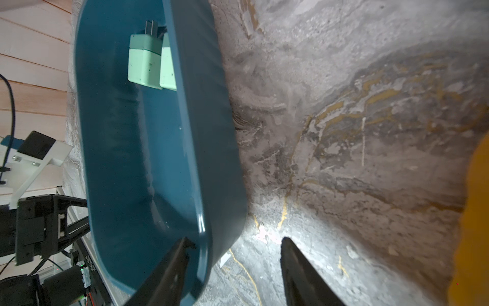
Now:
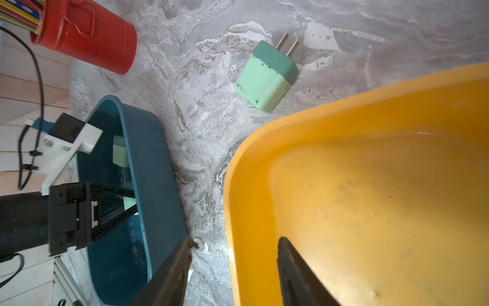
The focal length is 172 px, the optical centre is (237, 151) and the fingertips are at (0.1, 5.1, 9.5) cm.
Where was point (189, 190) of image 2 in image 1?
[245, 139]
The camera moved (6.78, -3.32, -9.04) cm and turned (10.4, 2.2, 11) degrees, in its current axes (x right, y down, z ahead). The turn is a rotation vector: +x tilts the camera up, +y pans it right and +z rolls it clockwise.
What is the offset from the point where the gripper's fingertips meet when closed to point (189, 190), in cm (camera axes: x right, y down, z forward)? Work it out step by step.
In image 1: (245, 139)
Lens distortion: small
With the camera's turn undone = (245, 139) rotated by (-10.4, -2.2, -11) degrees = (239, 169)
Shift in x = 239 − 189 = 50 px
Pixels from centre = 239 − 237 = 2 px
Depth = (focal length × move right − pixels from centre × move ahead) ÷ shift = (172 × 6.78 − 2 × (-9.04)) ÷ 50 = (1166.16 − (-18.08)) ÷ 50 = 1184.24 ÷ 50 = 23.7 cm
Right of the camera ≈ -6.6 cm
Down from the camera ≈ 5.0 cm
Offset = (right, down, depth) − fingertips = (-6.6, 5.0, 23.7) − (0.1, 5.1, 9.5) = (-6.7, -0.1, 14.2) cm
If I closed now, would that point be between the fingertips? no
